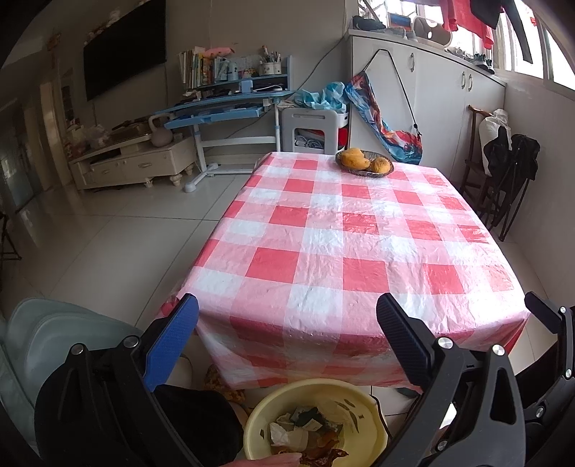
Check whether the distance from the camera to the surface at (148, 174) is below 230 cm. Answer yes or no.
yes
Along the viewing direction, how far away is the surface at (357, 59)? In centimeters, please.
Close to 93.6 cm.
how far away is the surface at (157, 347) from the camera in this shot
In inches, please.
Maybe 2.6 in.
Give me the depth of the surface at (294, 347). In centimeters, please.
Roughly 22.6 cm from the viewpoint.
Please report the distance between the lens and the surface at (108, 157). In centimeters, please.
The camera is 145.4 cm from the surface at (108, 157).
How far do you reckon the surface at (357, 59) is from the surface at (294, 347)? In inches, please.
That's roughly 54.7 in.
